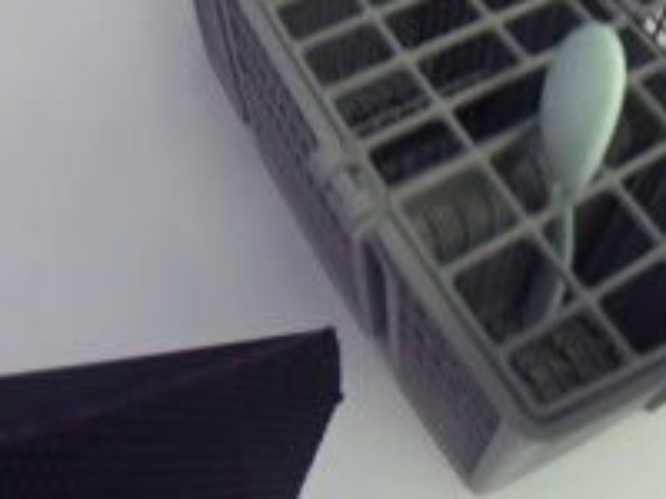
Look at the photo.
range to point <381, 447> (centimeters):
23.7
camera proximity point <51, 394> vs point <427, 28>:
point <51, 394>
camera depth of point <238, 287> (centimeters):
26.5
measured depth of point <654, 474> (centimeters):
22.3
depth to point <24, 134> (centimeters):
30.0
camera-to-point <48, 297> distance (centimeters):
26.8
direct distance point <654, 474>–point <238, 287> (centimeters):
15.2
